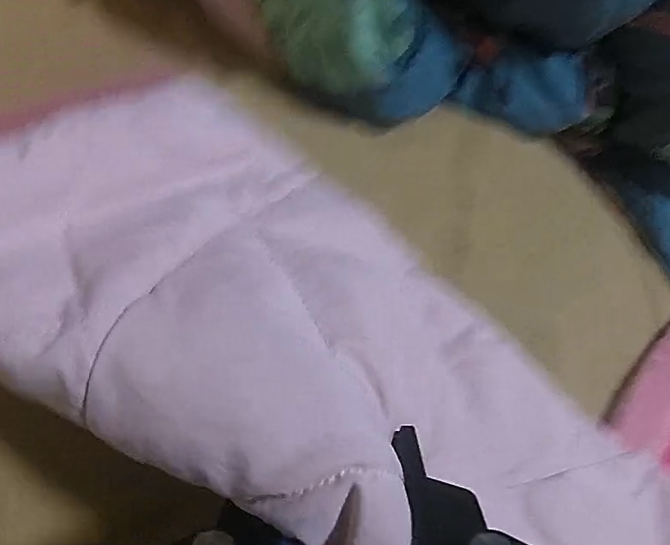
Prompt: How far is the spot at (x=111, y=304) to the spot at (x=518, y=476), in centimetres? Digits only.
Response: 14

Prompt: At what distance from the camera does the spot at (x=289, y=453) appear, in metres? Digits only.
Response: 0.09

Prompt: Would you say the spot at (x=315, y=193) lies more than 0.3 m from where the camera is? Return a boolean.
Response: False

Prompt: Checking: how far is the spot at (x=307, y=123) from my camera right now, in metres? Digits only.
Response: 0.26

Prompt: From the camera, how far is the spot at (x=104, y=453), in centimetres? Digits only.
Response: 13

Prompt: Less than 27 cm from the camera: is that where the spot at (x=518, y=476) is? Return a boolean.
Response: True

